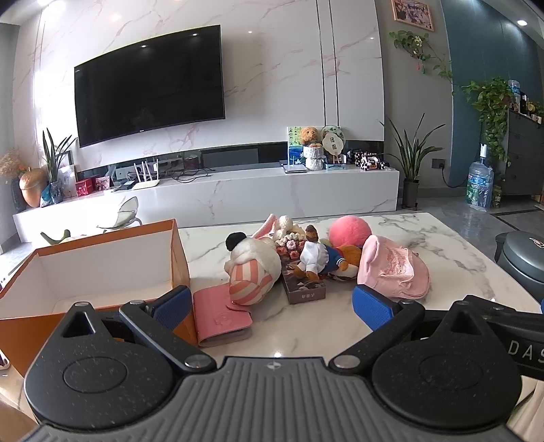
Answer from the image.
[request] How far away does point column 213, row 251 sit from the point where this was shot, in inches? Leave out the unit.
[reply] 20.6
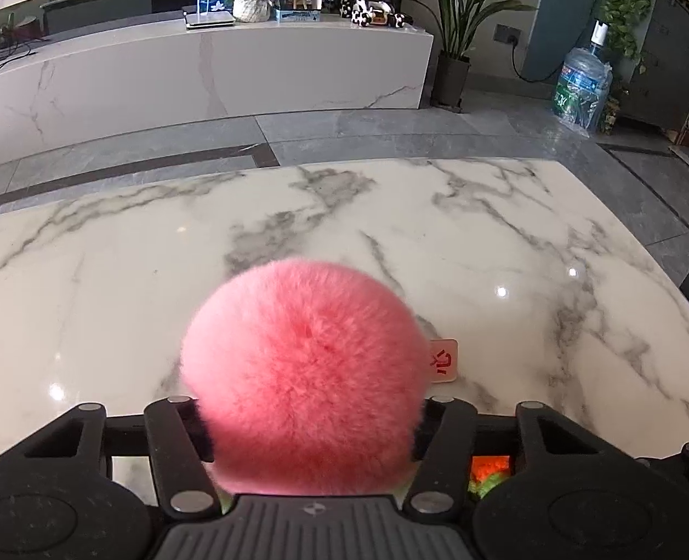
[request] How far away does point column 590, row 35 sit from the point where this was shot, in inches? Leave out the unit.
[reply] 66.1
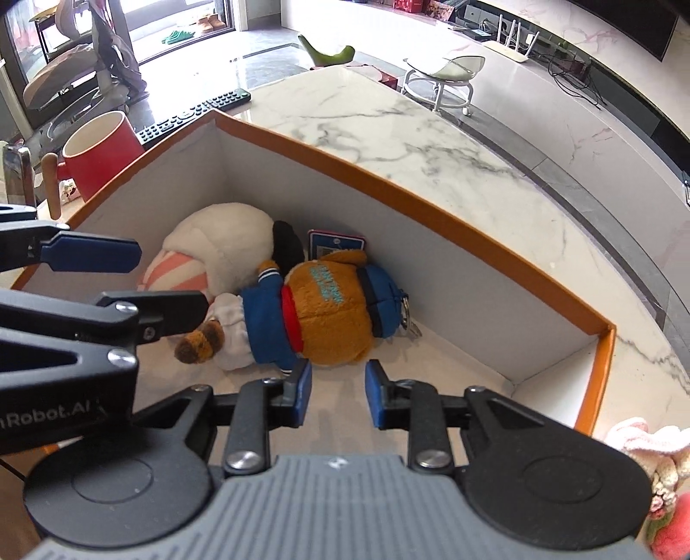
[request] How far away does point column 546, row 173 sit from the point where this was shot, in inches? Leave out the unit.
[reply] 39.6
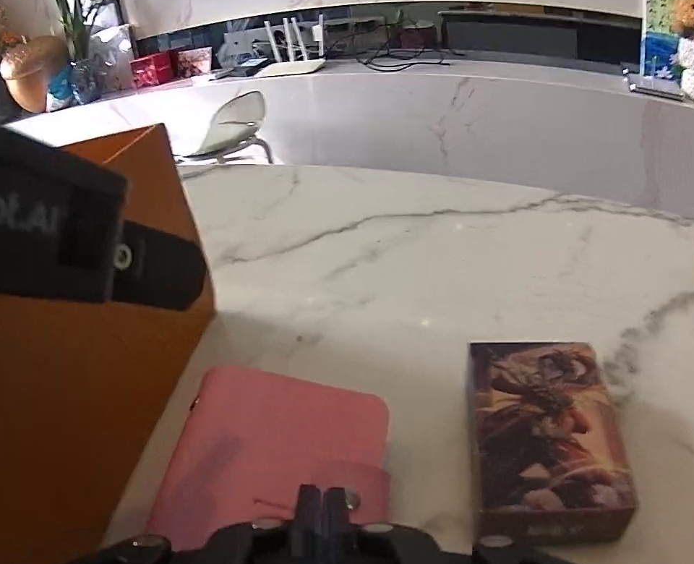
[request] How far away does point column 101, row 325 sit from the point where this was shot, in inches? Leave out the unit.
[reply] 7.9
